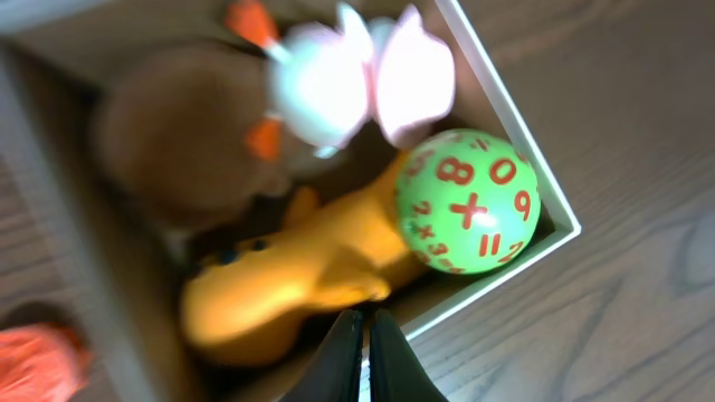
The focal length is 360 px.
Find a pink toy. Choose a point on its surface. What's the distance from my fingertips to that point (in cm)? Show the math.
Where the fingertips would meet: pixel (356, 329), depth ≈ 9.5 cm
Pink toy: pixel (359, 73), depth ≈ 16.3 cm
Forward = object depth - fingertip depth = 16.3 - 9.5 = 6.8 cm
Right of the fingertips ≈ 0.1 cm
Down from the fingertips ≈ -9.1 cm
Total distance = √(forward² + right² + down²) = √(6.8² + 0.1² + (-9.1)²) = 11.4 cm
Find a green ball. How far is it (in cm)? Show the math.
Location: (467, 200)
Edge pixels: (396, 201), (540, 201)
Apparent size = 540 - 396 = 144 px
True size ≈ 5.9 cm
Distance from the camera = focal length · true size / apparent size = 360 · 5.9 / 144 = 14.8 cm
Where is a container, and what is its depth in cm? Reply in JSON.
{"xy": [120, 273], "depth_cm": 15.1}
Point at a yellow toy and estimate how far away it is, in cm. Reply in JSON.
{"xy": [326, 266], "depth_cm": 16.7}
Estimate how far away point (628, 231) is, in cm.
27.8
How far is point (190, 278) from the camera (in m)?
0.178
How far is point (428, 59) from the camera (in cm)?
16.6
